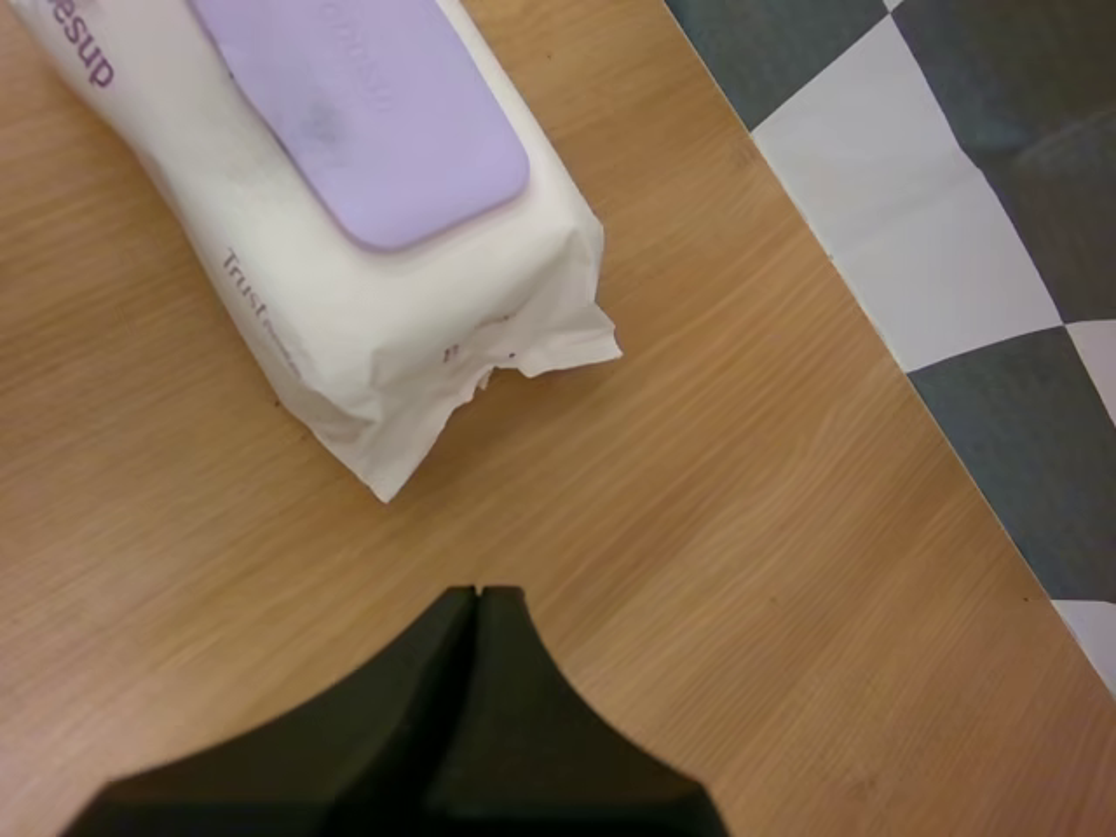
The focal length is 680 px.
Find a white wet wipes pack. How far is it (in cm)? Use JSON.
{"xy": [389, 265], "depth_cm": 19.4}
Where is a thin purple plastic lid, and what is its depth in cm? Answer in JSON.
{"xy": [370, 88], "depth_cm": 19.3}
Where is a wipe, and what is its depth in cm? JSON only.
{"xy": [374, 340], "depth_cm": 19.2}
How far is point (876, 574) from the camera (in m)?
0.334
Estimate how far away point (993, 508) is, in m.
0.374
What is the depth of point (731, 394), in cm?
32.0
